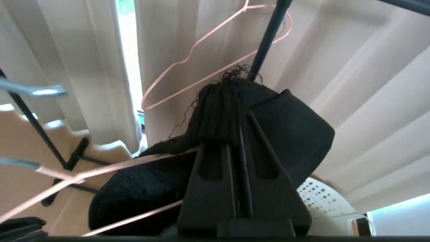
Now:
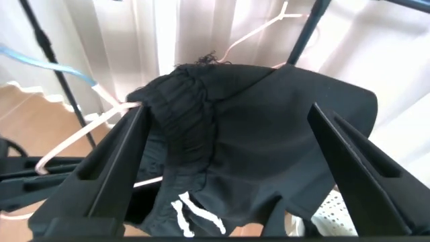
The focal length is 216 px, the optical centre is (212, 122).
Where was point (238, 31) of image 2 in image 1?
[204, 25]
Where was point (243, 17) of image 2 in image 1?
[208, 10]
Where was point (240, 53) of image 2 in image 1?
[208, 46]
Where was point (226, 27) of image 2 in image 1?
[191, 21]
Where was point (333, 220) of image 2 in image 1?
[310, 205]
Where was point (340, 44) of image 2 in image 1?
[308, 35]
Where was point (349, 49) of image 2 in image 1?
[316, 40]
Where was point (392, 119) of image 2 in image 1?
[359, 106]
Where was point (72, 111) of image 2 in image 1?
[27, 120]
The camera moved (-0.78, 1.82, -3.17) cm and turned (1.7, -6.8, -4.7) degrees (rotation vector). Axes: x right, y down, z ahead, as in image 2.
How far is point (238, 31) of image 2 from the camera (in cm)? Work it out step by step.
Same point in image 1: (204, 25)
Lens distortion: small
With the camera's turn undone = (204, 25) rotated by (-1.7, 6.8, 4.7) degrees = (237, 33)
Parallax in y = 33 − 31 = 2 px, too small to triangulate
Estimated depth ≈ 64.9 cm
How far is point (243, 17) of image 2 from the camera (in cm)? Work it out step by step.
Same point in image 1: (208, 10)
Lens distortion: small
With the camera's turn undone = (208, 10) rotated by (-1.7, 6.8, 4.7) degrees = (242, 18)
Parallax in x = 242 − 243 = -1 px, too small to triangulate
Estimated depth ≈ 61.4 cm
